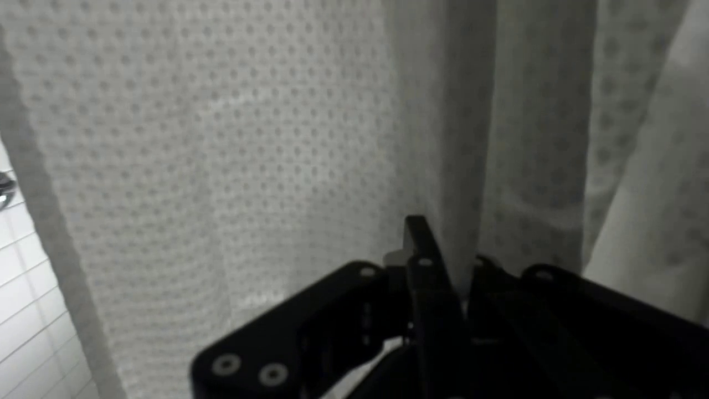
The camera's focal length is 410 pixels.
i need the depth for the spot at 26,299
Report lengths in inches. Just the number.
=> 36.1
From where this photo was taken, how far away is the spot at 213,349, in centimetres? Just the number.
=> 8.8
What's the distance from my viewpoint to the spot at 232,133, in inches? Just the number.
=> 8.8
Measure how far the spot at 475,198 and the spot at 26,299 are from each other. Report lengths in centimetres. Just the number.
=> 112.5
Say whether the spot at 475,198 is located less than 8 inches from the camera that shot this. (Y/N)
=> Y
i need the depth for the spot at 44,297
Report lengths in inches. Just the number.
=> 37.9
